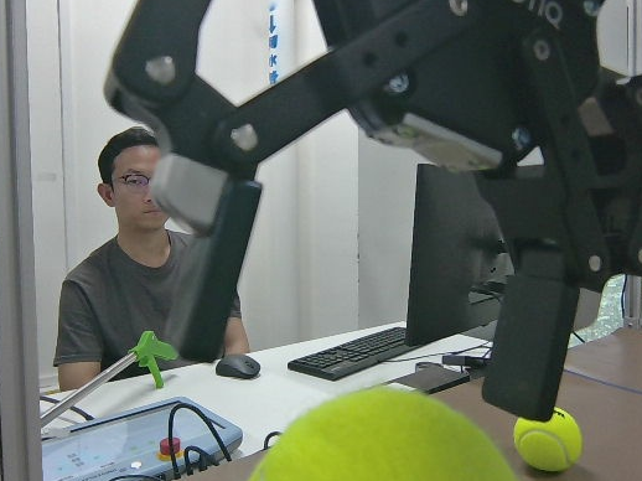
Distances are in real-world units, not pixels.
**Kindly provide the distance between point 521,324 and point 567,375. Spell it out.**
Eighty-seven centimetres.

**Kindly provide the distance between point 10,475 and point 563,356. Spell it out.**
Forty-nine centimetres.

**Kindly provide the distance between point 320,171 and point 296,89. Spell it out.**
Two hundred forty-two centimetres.

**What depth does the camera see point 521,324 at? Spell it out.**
Sixteen centimetres.

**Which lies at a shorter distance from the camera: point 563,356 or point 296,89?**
Point 296,89.

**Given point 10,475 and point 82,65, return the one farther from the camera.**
Point 82,65.

